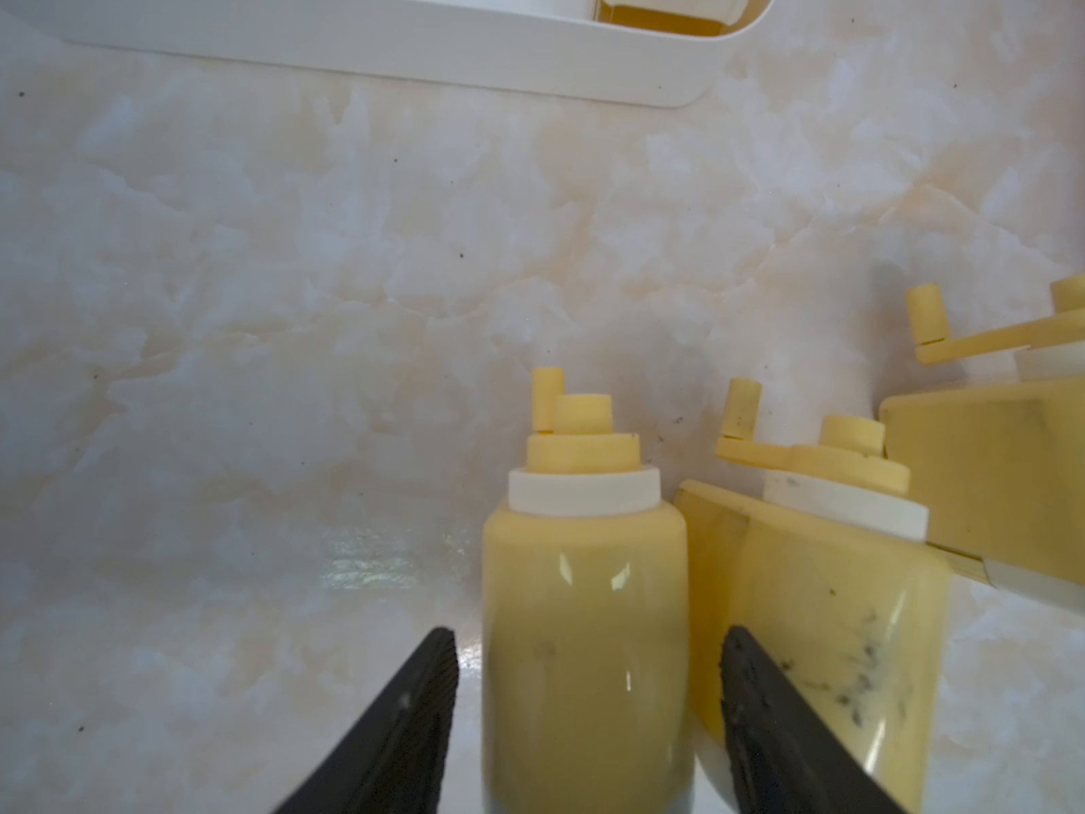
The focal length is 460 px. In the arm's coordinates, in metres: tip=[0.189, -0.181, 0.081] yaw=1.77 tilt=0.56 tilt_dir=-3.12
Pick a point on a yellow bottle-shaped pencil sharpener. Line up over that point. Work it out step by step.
Yellow bottle-shaped pencil sharpener: at (1079, 470)
Spot straight below the gripper: (592, 655)
Gap right in the image ≈ 0.120 m
Gap up in the image ≈ 0.034 m
Image right, in the arm's axes = (cos(yaw), sin(yaw)) = (cos(1.77), sin(1.77)) = (-0.198, 0.980)
Image up, in the arm's axes = (-sin(yaw), cos(yaw)) = (-0.980, -0.198)
Move = gap right * image right + gap up * image up = 0.120 * (-0.198, 0.980) + 0.034 * (-0.980, -0.198) = (-0.057, 0.111) m
New position = tip + move = (0.189, -0.181) + (-0.057, 0.111) = (0.132, -0.070) m
Distance to move = sqrt((-0.057)^2 + 0.111^2) = 0.125 m
Lined up already (within 0.02 m)? 0.125 >= 0.02, so no
